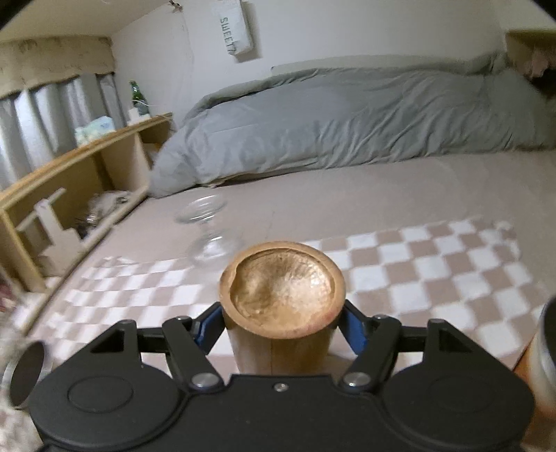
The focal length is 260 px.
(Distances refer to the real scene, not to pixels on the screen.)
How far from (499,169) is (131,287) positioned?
1.03 meters

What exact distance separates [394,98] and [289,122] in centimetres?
42.8

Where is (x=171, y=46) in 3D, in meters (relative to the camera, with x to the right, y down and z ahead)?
(-0.572, -0.993, 0.946)

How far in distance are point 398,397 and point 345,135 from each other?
34.58 inches

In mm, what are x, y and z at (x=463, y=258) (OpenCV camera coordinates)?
(223, 22, 265)

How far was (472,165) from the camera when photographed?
653 mm

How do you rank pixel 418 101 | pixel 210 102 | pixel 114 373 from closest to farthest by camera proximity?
1. pixel 114 373
2. pixel 418 101
3. pixel 210 102

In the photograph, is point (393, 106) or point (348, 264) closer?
point (348, 264)

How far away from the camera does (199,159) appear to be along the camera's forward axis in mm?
870

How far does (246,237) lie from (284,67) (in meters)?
0.92

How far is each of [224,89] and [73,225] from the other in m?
0.85

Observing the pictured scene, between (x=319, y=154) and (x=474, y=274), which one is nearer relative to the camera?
(x=474, y=274)

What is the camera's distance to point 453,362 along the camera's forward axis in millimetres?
55

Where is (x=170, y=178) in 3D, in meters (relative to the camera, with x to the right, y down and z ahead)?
(-0.421, -0.233, 0.882)

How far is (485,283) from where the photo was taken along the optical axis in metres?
0.22

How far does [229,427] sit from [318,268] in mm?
91

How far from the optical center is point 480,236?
0.941ft

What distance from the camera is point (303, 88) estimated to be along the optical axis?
918mm

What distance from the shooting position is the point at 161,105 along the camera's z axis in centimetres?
112.8

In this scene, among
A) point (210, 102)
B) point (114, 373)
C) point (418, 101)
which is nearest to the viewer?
point (114, 373)

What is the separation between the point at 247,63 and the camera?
1011 mm

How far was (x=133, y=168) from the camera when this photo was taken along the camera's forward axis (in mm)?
976

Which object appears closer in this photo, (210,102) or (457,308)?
(457,308)
